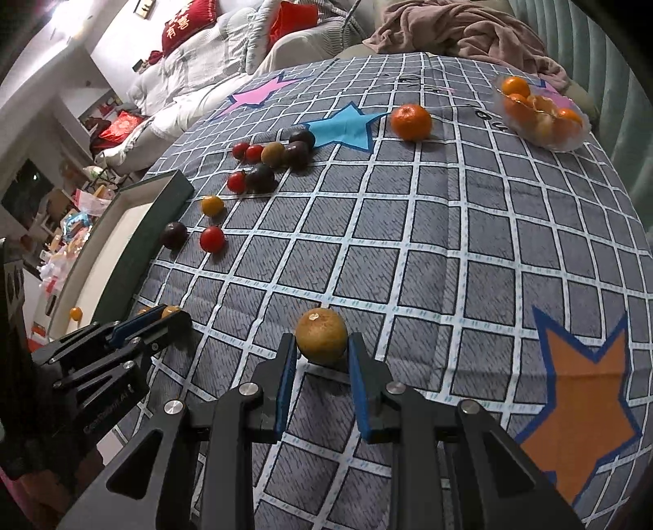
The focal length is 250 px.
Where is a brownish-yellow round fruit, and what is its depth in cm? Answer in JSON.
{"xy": [320, 332], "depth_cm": 11.1}
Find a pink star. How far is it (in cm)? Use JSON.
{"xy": [252, 98], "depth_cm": 40.7}
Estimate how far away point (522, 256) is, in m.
0.12
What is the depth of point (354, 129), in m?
0.23
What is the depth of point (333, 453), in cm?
10.6
